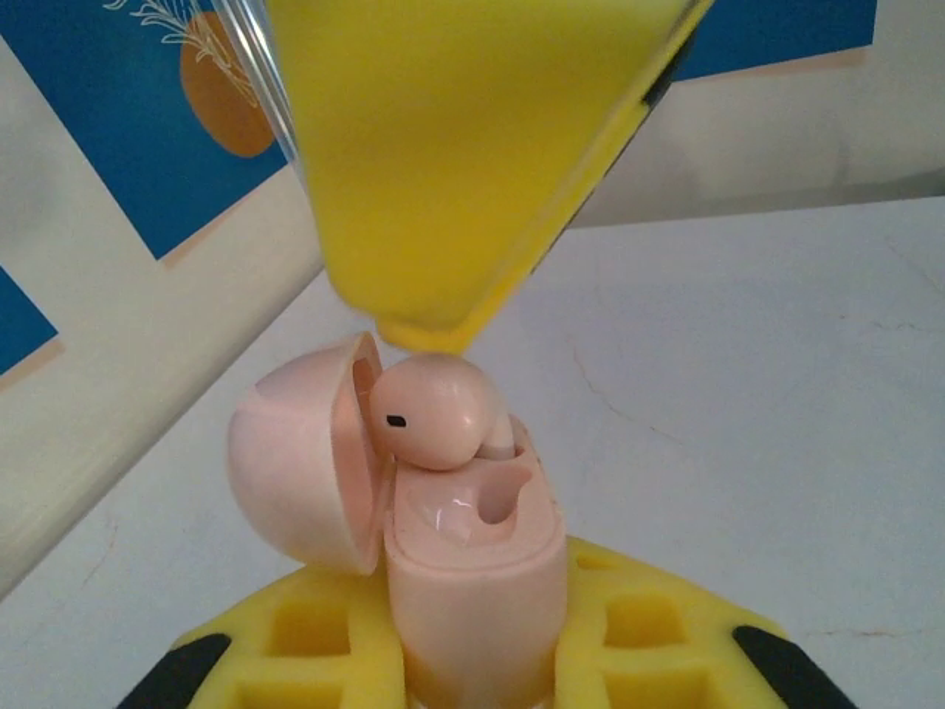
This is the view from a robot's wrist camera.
Operator: What distance separates the charging case near 473,576 from the camera (metres)?
Robot: 0.059 meters
Operator: What's the z-distance of the pink earbud near 431,414 from the camera (metres)?
Robot: 0.068 meters
Operator: Edge to edge, how wide is the pink earbud near 431,414 (metres)?
Robot: 0.016 meters
